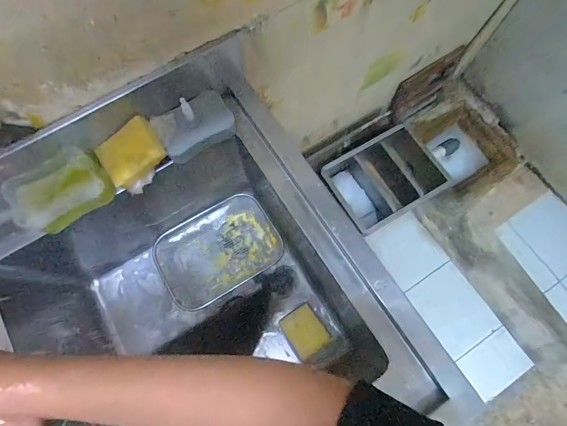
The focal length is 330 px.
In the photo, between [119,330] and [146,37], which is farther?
[119,330]

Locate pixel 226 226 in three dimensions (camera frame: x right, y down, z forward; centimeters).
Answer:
(-15.3, 3.6, 88.7)

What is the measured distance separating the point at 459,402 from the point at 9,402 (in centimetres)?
52.2

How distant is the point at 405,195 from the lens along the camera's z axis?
4.175 feet

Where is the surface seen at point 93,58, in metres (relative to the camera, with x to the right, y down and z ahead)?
(-0.270, -0.220, 0.470)

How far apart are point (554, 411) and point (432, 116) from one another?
1.198m

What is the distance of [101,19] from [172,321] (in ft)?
2.159

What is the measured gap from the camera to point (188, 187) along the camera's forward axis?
0.892 metres

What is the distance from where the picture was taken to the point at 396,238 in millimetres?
1566

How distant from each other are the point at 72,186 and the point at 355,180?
3.140 feet

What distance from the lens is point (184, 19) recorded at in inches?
20.26

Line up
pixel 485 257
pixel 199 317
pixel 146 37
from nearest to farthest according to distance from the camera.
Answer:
pixel 146 37, pixel 199 317, pixel 485 257

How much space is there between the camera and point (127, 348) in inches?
31.61

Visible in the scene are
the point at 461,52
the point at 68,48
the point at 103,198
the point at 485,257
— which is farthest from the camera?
the point at 485,257

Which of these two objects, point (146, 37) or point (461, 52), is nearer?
point (146, 37)

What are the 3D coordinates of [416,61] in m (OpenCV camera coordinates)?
(0.478, -0.542, 1.188)

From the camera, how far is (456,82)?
1.379 metres

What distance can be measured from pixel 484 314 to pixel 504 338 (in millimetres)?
102

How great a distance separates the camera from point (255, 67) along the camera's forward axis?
2.153 ft

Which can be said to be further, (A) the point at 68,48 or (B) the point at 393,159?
(B) the point at 393,159

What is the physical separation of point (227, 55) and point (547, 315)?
1480mm

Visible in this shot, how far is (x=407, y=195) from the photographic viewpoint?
1.267 m

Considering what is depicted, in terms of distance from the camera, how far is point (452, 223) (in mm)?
1349
